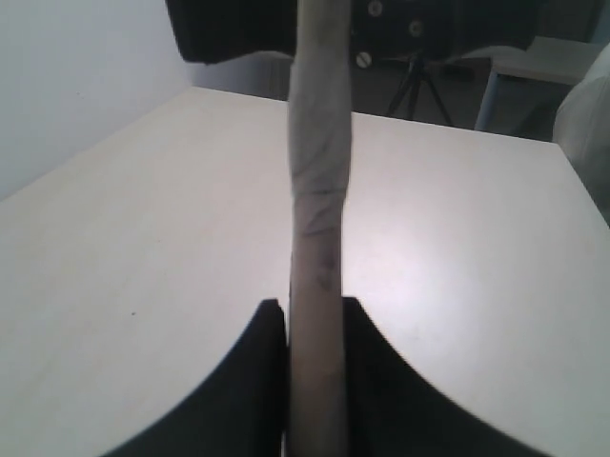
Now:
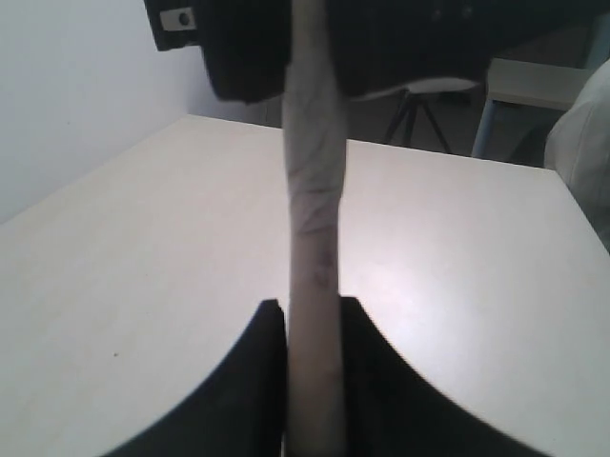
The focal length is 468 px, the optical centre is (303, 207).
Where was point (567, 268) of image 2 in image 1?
[566, 242]
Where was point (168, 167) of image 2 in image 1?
[173, 139]
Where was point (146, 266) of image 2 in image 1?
[155, 236]
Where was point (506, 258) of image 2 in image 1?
[507, 231]
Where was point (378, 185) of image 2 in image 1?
[382, 159]
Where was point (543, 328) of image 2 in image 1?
[541, 299]
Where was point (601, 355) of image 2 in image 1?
[597, 325]
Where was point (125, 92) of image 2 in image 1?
[130, 64]
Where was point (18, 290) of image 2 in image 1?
[33, 259]
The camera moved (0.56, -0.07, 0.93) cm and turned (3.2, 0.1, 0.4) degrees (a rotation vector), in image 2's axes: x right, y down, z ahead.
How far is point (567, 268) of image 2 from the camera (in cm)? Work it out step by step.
Match in image 1: (566, 242)
Lens distortion: small
Without the rotation = (566, 242) rotated by (-3.2, -0.1, -0.4) degrees = (567, 267)
Shift in y = 267 - 268 = -1 px, too small to triangulate
Estimated depth ≈ 55.9 cm
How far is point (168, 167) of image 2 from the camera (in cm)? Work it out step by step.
Match in image 1: (173, 139)
Lens distortion: small
Without the rotation = (173, 139) rotated by (-3.2, -0.1, -0.4) degrees = (173, 166)
Shift in x = 173 - 168 = 5 px, too small to triangulate
Estimated depth ≈ 71.8 cm
